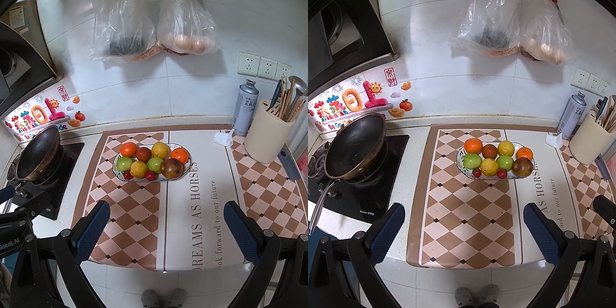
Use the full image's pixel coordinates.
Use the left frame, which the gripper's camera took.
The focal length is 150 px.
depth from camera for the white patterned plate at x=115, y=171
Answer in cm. From the lens, the white patterned plate at x=115, y=171 is about 51.7 cm away.
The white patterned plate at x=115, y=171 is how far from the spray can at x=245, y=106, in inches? Between the spray can at x=245, y=106 and the white patterned plate at x=115, y=171, the distance is 21.2 in.
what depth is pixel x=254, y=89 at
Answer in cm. The range from the camera to pixel x=254, y=89 is 40.3 cm.
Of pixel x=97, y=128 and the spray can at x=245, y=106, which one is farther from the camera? Looking at the spray can at x=245, y=106 and pixel x=97, y=128, the one further back is pixel x=97, y=128.
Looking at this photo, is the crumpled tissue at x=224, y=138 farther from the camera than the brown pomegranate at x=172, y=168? Yep
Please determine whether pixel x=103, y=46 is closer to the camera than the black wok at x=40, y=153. Yep
